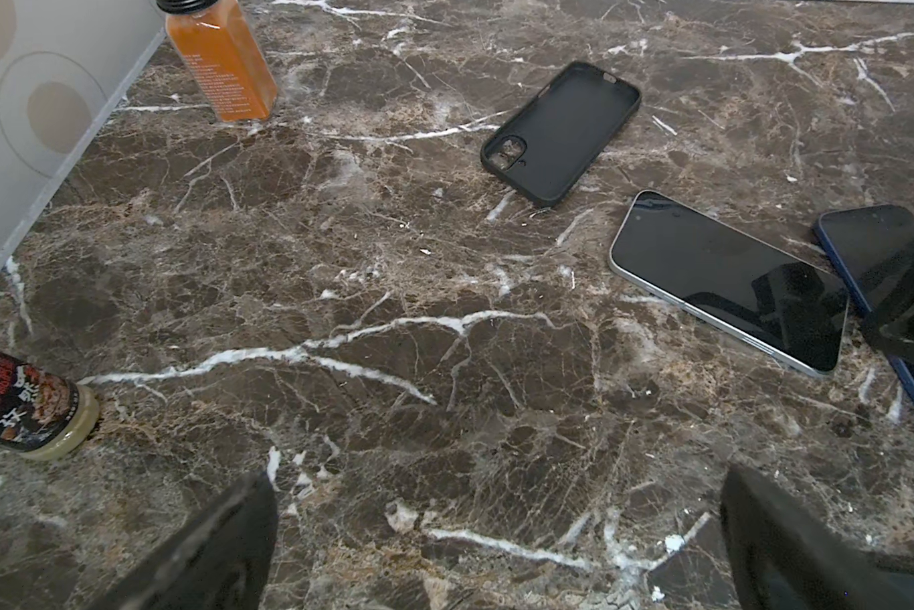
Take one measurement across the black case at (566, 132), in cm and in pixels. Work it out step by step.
True size ~ 7.5 cm
Endpoints: (529, 101), (596, 157)
Size in the image = sqrt((596 - 529)**2 + (157 - 101)**2) = 87 px
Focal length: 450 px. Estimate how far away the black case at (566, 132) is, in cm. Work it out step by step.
Depth = focal length * true size / size in the image = 450 * 7.5 / 87 = 38.8 cm
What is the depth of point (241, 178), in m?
0.35
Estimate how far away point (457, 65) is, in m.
0.42
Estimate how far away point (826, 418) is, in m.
0.26
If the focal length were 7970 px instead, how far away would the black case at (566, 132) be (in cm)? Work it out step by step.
Depth = focal length * true size / size in the image = 7970 * 7.5 / 87 = 687.1 cm
